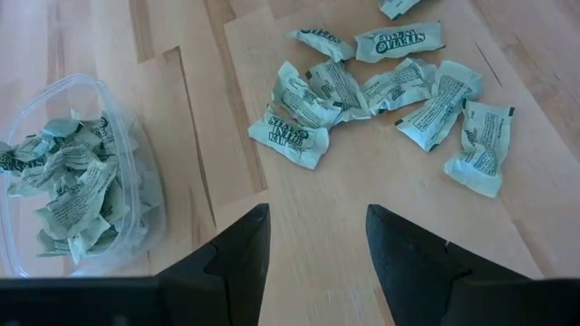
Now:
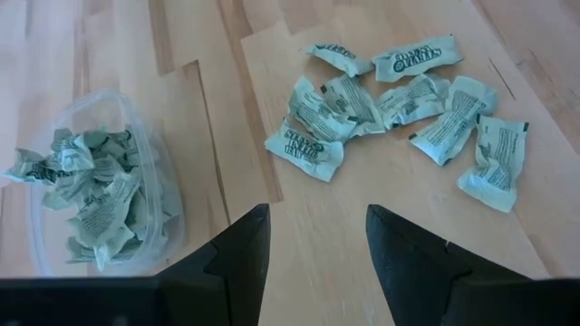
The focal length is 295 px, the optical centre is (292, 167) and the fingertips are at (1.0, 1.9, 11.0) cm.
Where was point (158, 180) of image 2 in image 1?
[136, 170]
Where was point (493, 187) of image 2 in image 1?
[479, 172]
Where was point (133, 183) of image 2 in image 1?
[109, 172]
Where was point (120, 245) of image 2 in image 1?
[95, 237]
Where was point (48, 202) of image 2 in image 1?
[15, 191]
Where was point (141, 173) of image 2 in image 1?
[118, 162]
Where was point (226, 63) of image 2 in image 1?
[208, 49]
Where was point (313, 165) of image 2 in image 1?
[297, 152]
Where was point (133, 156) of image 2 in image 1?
[110, 144]
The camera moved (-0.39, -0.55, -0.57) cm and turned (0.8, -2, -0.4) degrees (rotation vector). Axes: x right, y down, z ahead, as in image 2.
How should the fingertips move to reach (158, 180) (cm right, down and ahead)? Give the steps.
Same point in image 1: (136, 170)
Lens distortion: small
Without the rotation = (136, 170) rotated by (-0.8, 2, 0.4) degrees = (149, 173)
Shift in x = 149 - 158 = -9 px, too small to triangulate
Depth by eye ≈ 19.9 cm
Right of the camera ≈ -9.2 cm
Down from the camera ≈ 0.9 cm
Offset = (right, down, depth) - fingertips = (-9.2, 0.9, 19.9) - (1.0, 1.9, 11.0) = (-10.2, -1.0, 8.9) cm
Would closing now pinch that exact spot? no
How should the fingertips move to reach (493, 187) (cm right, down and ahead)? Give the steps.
Same point in image 1: (479, 172)
Lens distortion: small
Without the rotation = (479, 172) rotated by (-0.8, 2, 0.4) degrees = (494, 178)
Shift in y = 178 - 187 = -9 px, too small to triangulate
Depth by eye ≈ 16.7 cm
Right of the camera = (x - centre x) × depth / focal length = (493 - 292) × 16.7 / 295 = 11.4 cm
Down from the camera = (y - centre y) × depth / focal length = (187 - 167) × 16.7 / 295 = 1.1 cm
Offset = (right, down, depth) - fingertips = (11.4, 1.1, 16.7) - (1.0, 1.9, 11.0) = (10.4, -0.8, 5.7) cm
Would closing now pinch that exact spot? no
